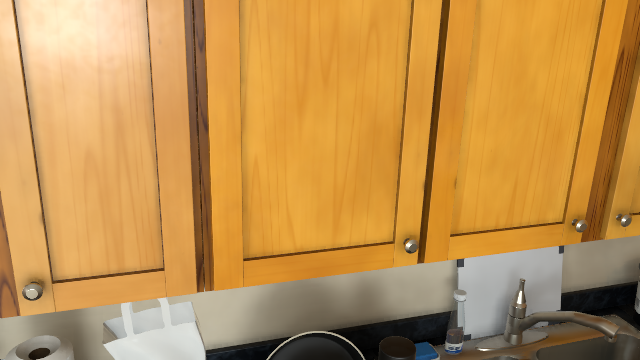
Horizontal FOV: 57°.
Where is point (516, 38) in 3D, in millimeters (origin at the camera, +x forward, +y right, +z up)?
(1138, 382, 275)

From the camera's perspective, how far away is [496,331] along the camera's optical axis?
174.6cm

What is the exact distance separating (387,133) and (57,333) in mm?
913

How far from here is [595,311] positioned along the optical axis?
189.4 centimetres

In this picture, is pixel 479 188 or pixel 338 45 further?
pixel 479 188

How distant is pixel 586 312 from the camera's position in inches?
74.27

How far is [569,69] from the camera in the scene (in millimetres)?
1200

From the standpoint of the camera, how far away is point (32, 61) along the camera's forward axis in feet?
2.927

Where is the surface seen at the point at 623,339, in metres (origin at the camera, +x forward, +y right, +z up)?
(1.779, 0.921, -0.484)

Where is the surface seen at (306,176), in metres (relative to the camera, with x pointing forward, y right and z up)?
(1.097, -0.025, 0.007)

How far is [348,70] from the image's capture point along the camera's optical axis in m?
1.053

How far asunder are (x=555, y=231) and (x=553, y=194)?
0.295ft

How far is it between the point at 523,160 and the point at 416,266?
20.43 inches

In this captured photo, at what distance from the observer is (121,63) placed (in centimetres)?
93.2

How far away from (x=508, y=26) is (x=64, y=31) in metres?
0.788

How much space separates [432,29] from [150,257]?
25.87 inches

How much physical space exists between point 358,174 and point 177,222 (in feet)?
1.148

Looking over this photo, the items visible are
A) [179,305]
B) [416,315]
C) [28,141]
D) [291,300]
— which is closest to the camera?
[28,141]

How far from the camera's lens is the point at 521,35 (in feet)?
3.737

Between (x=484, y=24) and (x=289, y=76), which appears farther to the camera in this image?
(x=484, y=24)

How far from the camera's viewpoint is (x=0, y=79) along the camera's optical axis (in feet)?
2.887

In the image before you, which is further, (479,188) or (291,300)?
(291,300)

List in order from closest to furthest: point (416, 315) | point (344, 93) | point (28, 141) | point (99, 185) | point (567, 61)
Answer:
1. point (28, 141)
2. point (99, 185)
3. point (344, 93)
4. point (567, 61)
5. point (416, 315)
